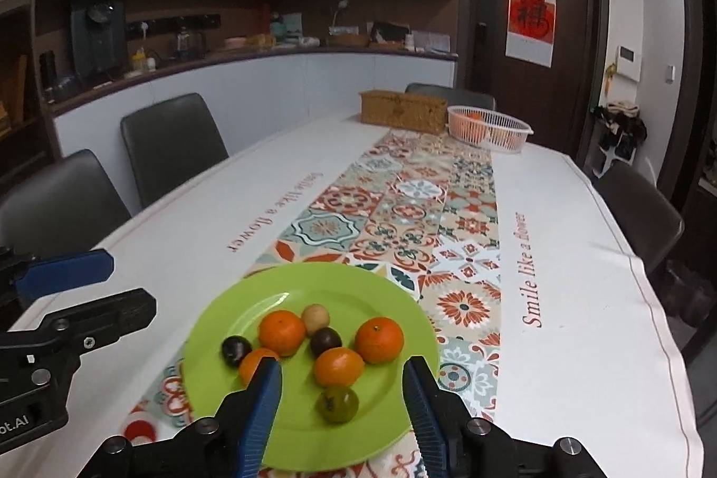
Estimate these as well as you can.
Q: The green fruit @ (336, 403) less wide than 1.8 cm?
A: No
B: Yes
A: A
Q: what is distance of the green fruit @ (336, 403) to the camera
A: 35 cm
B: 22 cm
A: B
